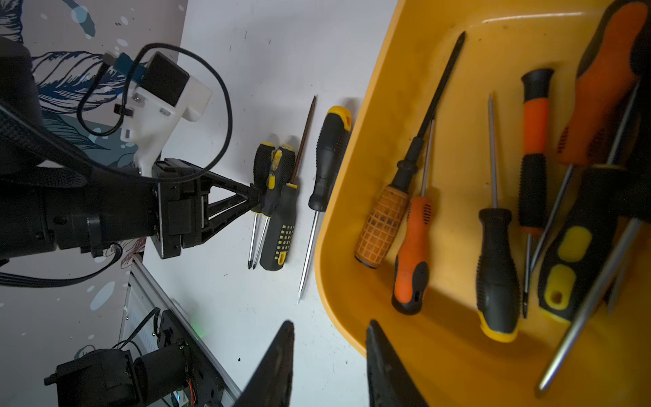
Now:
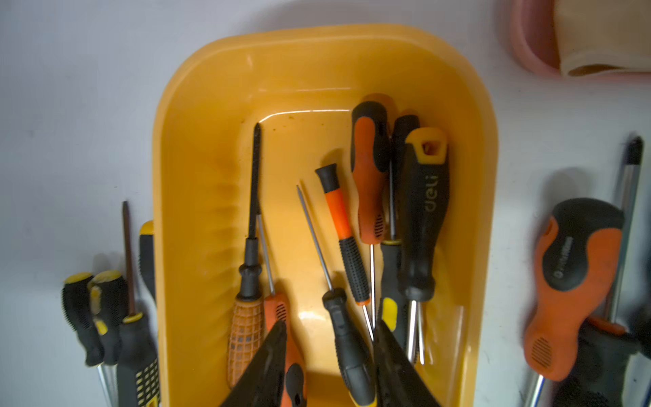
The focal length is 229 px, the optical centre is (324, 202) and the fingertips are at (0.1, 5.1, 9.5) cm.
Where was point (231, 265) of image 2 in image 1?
[390, 160]
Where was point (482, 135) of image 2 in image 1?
out of view
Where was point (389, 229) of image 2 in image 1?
[609, 149]
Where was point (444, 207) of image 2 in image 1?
out of view
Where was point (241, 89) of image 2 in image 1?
out of view
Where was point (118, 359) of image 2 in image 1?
[274, 210]
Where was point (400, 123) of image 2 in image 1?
out of view
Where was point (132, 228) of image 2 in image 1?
[312, 119]
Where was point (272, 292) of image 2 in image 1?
[421, 194]
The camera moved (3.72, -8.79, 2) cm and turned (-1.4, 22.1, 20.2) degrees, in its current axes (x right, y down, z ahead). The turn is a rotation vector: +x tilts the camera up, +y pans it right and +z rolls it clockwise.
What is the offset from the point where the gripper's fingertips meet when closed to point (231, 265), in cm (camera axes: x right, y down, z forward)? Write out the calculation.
Same point in image 1: (390, 160)
Lens distortion: small
With the camera's turn undone = (390, 160) rotated by (1.4, -22.1, -20.2) degrees = (283, 151)
Disparity in y = 151 − 265 = -114 px
Pixels from centre = 151 − 202 = -51 px
Depth = (focal length × move down − pixels from centre × move ahead) ÷ disparity = (229 × (-8.79) − (-51) × 2) ÷ (-114) = (-2012.91 − (-102)) ÷ (-114) = -1910.91 ÷ (-114) = 16.8 cm
Right of the camera ≈ -6.9 cm
Down from the camera ≈ 4.4 cm
From the fingertips = (right, down, depth) − fingertips = (-6.9, 4.4, 16.8) − (0.1, 5.1, 9.5) = (-7.0, -0.7, 7.3) cm
Between the fingers? no
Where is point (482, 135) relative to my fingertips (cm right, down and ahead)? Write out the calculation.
Same point in image 1: out of view, so can't triangulate
Depth ≈ 9.2 cm
Right of the camera ≈ 6.4 cm
Down from the camera ≈ -2.5 cm
From the fingertips = (right, down, depth) − fingertips = (6.4, -2.5, 9.2) − (0.1, 5.1, 9.5) = (6.3, -7.6, -0.3) cm
Between the fingers? no
